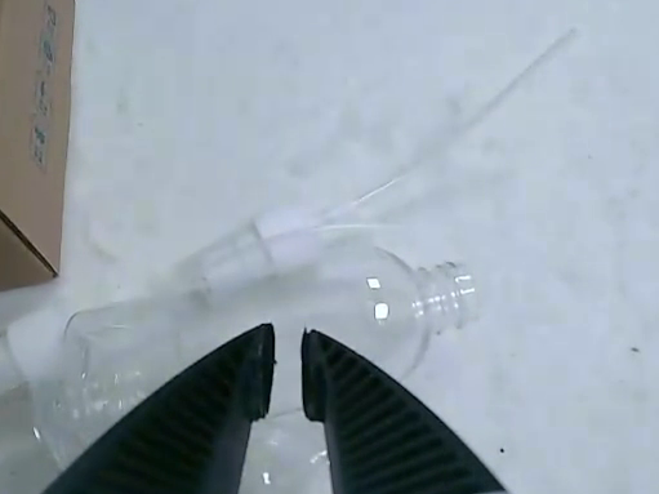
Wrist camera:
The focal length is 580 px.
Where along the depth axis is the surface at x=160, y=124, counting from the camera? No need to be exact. 10 inches, roughly.
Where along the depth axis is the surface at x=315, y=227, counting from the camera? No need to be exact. 8 inches, roughly.
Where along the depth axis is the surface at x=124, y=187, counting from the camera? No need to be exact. 9 inches, roughly.
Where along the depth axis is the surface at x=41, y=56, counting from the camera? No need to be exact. 9 inches, roughly.
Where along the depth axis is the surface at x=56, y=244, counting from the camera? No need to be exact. 8 inches, roughly.
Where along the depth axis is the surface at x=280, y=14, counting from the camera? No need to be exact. 11 inches, roughly.
